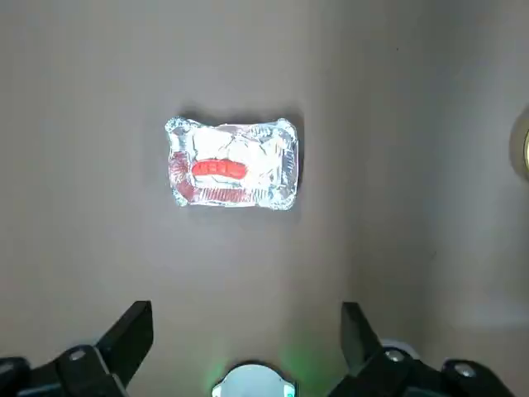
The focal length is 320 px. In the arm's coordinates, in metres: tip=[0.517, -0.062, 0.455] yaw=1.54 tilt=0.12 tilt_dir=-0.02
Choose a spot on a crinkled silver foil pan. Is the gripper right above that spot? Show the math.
Crinkled silver foil pan: at (278, 160)
Where the gripper would land: (265, 170)
Offset right in the picture ~ 0.023 m
Offset up in the picture ~ 0.019 m
Picture right, in the arm's axes = (cos(yaw), sin(yaw)) = (cos(1.54), sin(1.54)) = (0.031, 1.000)
Picture up, in the arm's axes = (-sin(yaw), cos(yaw)) = (-1.000, 0.031)
Move = offset right * picture right + offset up * picture up = 0.023 * (0.031, 1.000) + 0.019 * (-1.000, 0.031) = (-0.018, 0.024) m
Target = tip + move = (0.517, -0.062) + (-0.018, 0.024) = (0.499, -0.038) m
Distance to move = sqrt((-0.018)**2 + 0.024**2) = 0.030 m
Lined up (within 0.02 m)? 0.030 >= 0.02, so no
